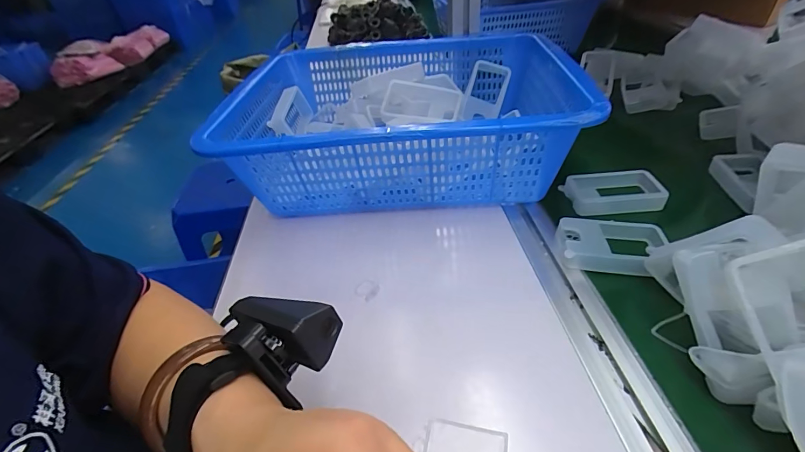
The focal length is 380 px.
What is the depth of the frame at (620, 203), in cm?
42.0
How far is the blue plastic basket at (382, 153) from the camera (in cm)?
47.6
